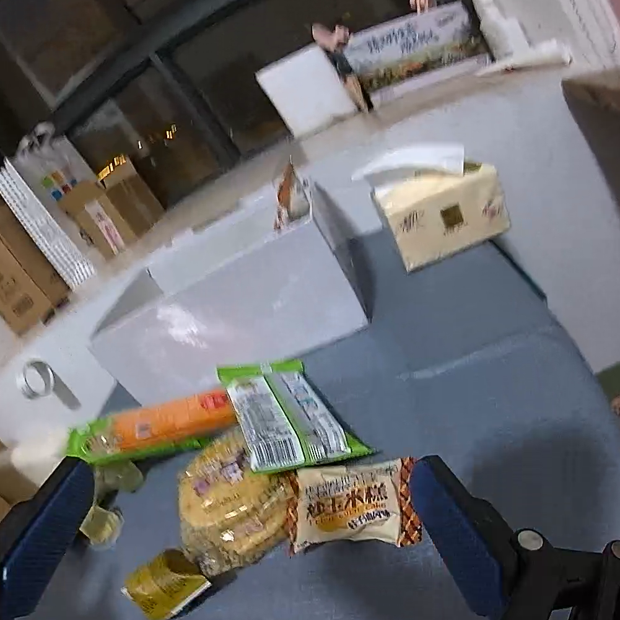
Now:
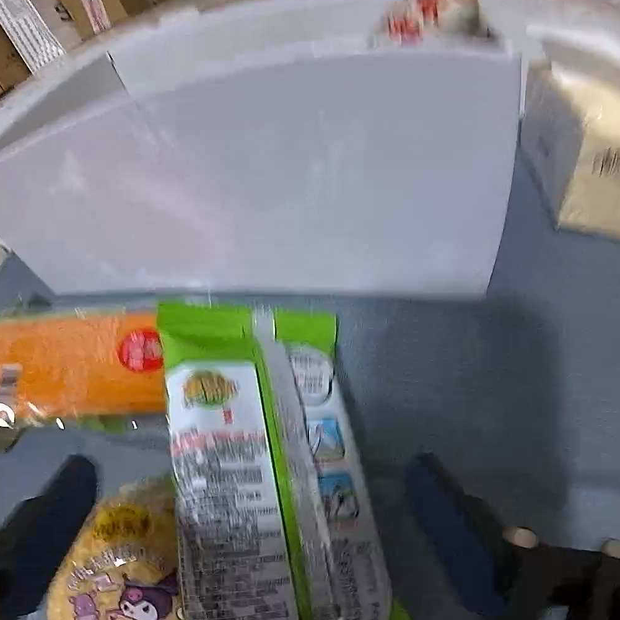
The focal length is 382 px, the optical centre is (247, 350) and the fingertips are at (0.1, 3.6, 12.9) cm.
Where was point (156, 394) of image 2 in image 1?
[223, 416]
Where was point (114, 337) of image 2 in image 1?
[197, 401]
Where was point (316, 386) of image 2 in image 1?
[292, 378]
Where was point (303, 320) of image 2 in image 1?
[284, 363]
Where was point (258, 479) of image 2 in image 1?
[271, 403]
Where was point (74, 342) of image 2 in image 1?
[176, 406]
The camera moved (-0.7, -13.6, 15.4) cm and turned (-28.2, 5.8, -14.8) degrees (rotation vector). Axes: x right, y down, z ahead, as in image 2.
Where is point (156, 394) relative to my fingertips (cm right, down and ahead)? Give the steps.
Match in image 1: (223, 416)
Lens distortion: small
With the camera's turn undone = (223, 416) rotated by (28.2, -5.8, 14.8) degrees = (190, 210)
Disparity in y = 210 - 394 = -184 px
Pixels from centre = 210 - 350 = -140 px
Depth = (focal length * move down - pixels from centre * move ahead) / disparity = (382 * (-13.6) - (-140) * 15.4) / (-184) = (-5195.2 - (-2156)) / (-184) = -3039.2 / (-184) = 16.5 cm
Right of the camera = (x - centre x) * depth / focal length = (156 - 247) * 16.5 / 382 = -3.9 cm
Down from the camera = (y - centre y) * depth / focal length = (394 - 350) * 16.5 / 382 = 1.9 cm
Offset = (right, down, depth) - fingertips = (-3.9, 1.9, 16.5) - (0.1, 3.6, 12.9) = (-4.0, -1.7, 3.6) cm
Between the fingers? no
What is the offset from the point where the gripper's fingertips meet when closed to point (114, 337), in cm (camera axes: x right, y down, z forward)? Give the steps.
Match in image 1: (197, 401)
Lens distortion: small
With the camera's turn undone = (197, 401) rotated by (28.2, -5.8, 14.8) degrees = (165, 186)
Disparity in y = 186 - 337 = -151 px
Pixels from centre = 186 - 350 = -164 px
Depth = (focal length * move down - pixels from centre * move ahead) / disparity = (382 * (-13.6) - (-164) * 15.4) / (-151) = (-5195.2 - (-2525.6)) / (-151) = -2669.6 / (-151) = 17.7 cm
Right of the camera: about -6.5 cm
Down from the camera: about -0.6 cm
Offset = (right, down, depth) - fingertips = (-6.5, -0.6, 17.7) - (0.1, 3.6, 12.9) = (-6.6, -4.2, 4.8) cm
Between the fingers? no
